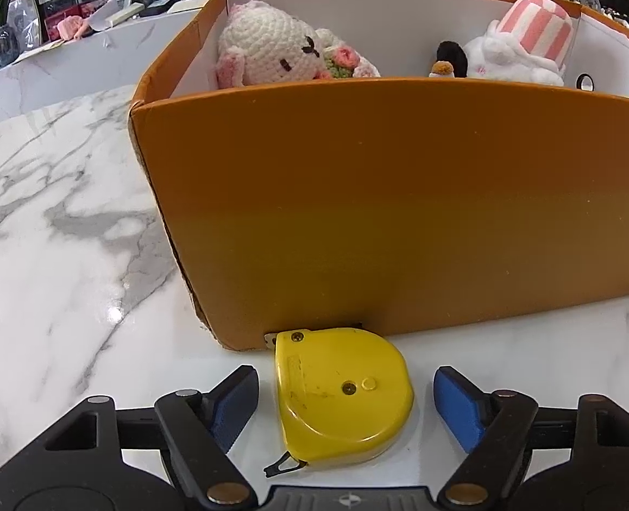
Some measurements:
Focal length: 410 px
Out of the point at (384, 107) and the orange box at (434, 198), the one further from the camera is the orange box at (434, 198).
From the lens, the yellow tape measure at (343, 399) is about 12.2 cm away.
From the lens, the marble tabletop at (37, 263) is about 20.9 cm away.
Between the point at (443, 21) and the point at (300, 426), the one closer to the camera is the point at (300, 426).
The depth offset of the point at (281, 307) relative to the point at (260, 255) is 2.0 cm.
Of the point at (156, 314) and the point at (390, 357), the shallower in depth is the point at (390, 357).
